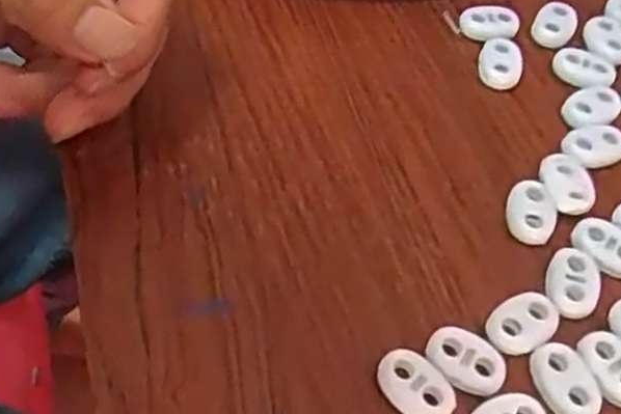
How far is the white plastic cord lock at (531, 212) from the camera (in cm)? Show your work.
Edges: (531, 179), (531, 246)
Real size ≈ 2.1 cm
Size in the image = 246 - 179 = 67 px
Focal length ≈ 760 px
Distance from the camera = focal length * real size / size in the image = 760 * 2.1 / 67 = 23.8 cm
